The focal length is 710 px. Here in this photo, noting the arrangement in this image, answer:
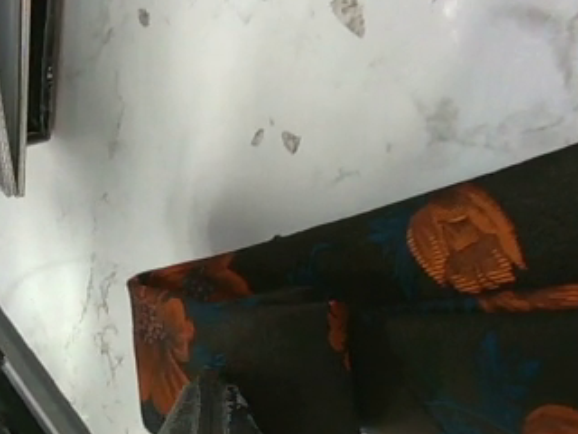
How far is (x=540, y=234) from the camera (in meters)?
0.126

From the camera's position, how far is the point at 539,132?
0.128 m

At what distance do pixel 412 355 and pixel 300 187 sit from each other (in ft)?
0.167

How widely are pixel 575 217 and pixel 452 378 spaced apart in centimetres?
3.7

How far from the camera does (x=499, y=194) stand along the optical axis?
12.9 cm

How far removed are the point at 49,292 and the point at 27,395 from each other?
0.081 m

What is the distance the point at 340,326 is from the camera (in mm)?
148

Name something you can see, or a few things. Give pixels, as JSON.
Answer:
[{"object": "tie", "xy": [497, 344]}]

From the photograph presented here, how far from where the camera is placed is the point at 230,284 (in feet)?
0.601

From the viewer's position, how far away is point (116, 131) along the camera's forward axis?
0.743 ft

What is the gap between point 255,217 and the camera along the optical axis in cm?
18.7

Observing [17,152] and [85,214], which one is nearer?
[17,152]

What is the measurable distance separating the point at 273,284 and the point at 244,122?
0.042 metres

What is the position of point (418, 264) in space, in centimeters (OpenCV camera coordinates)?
(2.6, 1.0, 14.6)

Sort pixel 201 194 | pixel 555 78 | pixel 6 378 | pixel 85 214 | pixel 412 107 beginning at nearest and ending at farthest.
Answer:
pixel 555 78
pixel 412 107
pixel 201 194
pixel 85 214
pixel 6 378

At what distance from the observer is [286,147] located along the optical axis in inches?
6.81

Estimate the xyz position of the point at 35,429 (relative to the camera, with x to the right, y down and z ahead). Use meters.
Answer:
(-0.128, 0.107, 0.338)

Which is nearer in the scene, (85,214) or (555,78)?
(555,78)
